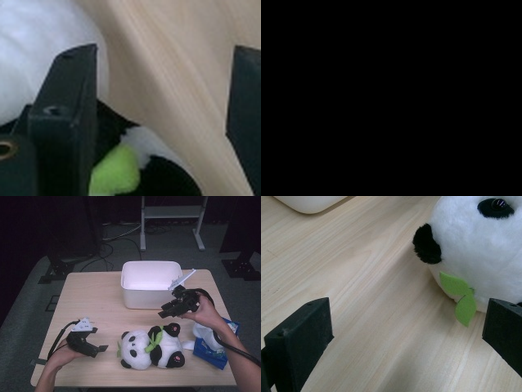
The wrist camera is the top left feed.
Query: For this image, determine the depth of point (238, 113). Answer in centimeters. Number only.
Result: 9.9
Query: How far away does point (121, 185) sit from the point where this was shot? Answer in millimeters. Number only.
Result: 157
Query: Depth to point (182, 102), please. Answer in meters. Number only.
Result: 0.275
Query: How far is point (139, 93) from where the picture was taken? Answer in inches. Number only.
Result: 11.1
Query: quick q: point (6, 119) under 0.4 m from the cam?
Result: yep
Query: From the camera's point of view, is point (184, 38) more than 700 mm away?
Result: nope
